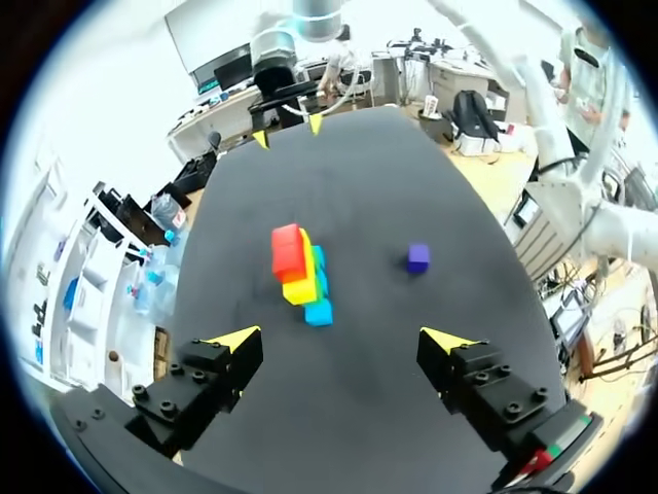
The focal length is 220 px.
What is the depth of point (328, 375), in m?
0.258
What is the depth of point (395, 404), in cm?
22.0
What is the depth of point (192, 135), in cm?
227.3
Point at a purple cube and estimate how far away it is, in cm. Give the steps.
Pixel: (418, 251)
Edges: (418, 244), (418, 273)
Size in the image = 273 - 244 = 29 px
Real size ~ 4.3 cm
Depth = focal length * real size / size in the image = 220 * 4.3 / 29 = 32.6 cm
